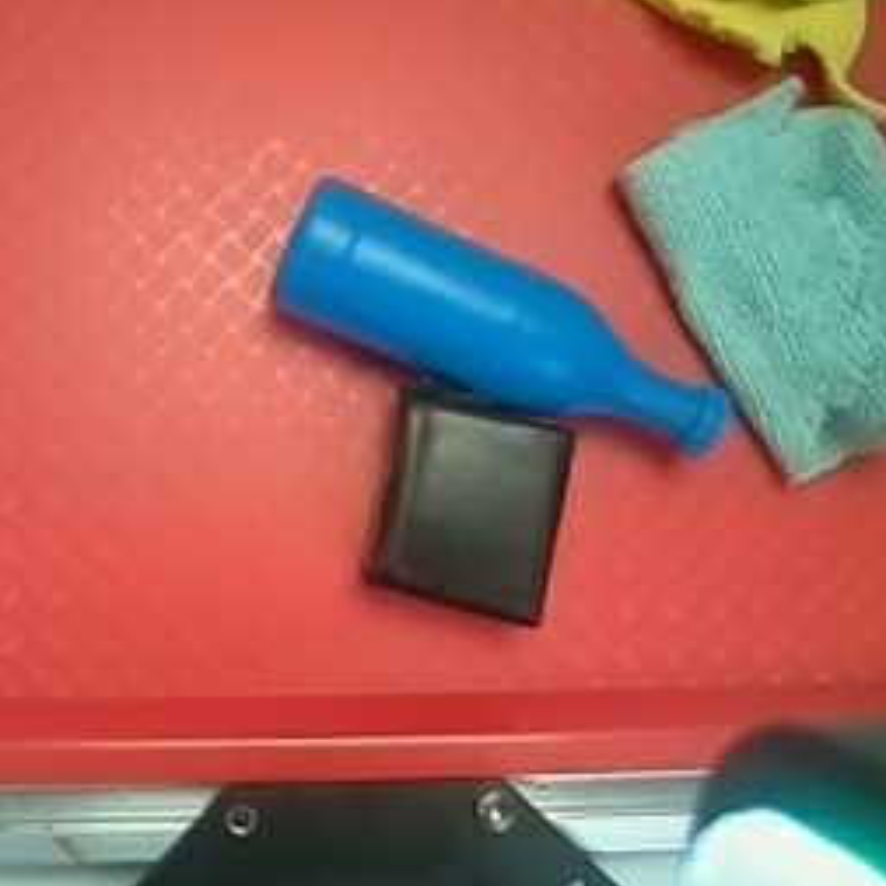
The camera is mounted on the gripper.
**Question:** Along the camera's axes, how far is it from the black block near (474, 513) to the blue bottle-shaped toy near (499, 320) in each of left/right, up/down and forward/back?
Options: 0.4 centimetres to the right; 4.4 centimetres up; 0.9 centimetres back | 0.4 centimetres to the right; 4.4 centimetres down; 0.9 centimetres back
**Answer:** 0.4 centimetres to the right; 4.4 centimetres up; 0.9 centimetres back

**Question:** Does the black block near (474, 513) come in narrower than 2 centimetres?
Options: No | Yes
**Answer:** No

